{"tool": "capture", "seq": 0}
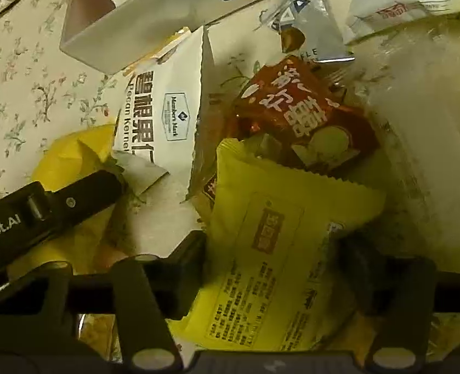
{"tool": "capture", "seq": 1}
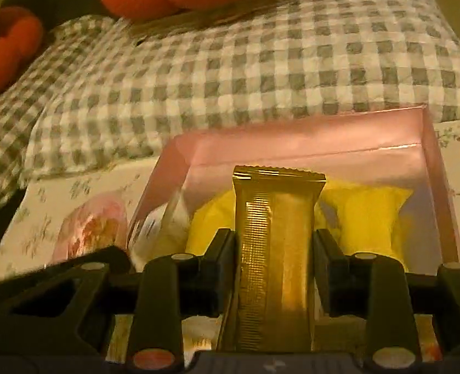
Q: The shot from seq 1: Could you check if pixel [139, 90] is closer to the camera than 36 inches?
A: Yes
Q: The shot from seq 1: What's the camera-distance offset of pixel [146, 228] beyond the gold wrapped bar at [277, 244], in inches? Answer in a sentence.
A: Pixel [146, 228] sits 7.1 inches further back.
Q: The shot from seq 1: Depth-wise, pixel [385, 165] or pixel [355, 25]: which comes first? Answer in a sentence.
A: I'd say pixel [385, 165].
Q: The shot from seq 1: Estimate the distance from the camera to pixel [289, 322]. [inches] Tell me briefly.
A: 4.9 inches from the camera.
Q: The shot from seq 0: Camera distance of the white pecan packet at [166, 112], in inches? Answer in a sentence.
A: That's 6.6 inches.
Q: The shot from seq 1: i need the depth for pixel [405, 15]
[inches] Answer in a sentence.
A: I'd say 15.6 inches.
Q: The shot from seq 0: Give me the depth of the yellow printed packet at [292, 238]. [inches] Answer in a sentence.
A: It's roughly 4.8 inches from the lens.
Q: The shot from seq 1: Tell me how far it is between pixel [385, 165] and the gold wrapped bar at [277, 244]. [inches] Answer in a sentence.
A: The distance is about 9.9 inches.
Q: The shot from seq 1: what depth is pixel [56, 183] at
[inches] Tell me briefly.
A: Maybe 18.6 inches.
